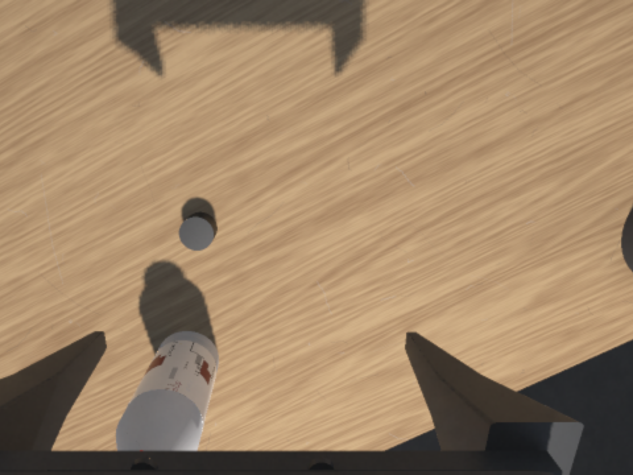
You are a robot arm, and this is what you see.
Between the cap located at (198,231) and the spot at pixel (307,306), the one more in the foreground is the cap located at (198,231).
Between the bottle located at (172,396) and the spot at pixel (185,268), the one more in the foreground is the bottle located at (172,396).
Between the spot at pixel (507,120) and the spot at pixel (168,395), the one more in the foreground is the spot at pixel (168,395).
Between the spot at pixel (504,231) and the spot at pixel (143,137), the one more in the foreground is the spot at pixel (143,137).
